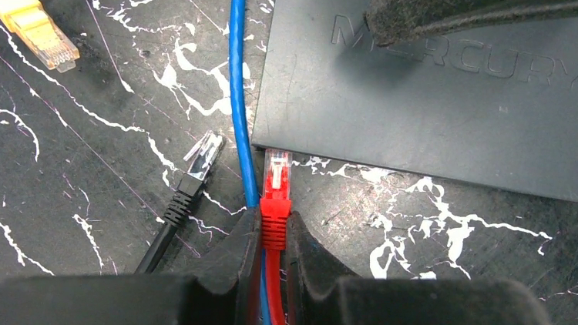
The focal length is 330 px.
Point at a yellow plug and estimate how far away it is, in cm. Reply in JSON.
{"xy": [16, 5], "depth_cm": 11.6}
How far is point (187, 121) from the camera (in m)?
0.153
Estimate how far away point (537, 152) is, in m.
0.134
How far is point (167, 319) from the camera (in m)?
0.034
